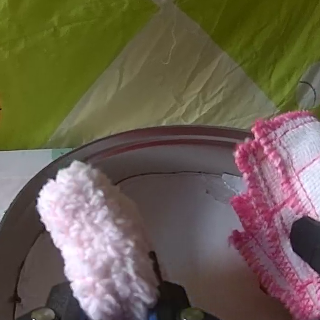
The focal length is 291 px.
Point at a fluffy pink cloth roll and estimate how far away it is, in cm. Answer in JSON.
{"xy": [95, 243], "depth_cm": 8.7}
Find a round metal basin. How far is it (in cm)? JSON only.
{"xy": [12, 223], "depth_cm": 15.3}
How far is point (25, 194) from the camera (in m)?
0.167
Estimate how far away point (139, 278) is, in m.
0.084
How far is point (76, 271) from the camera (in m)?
0.085
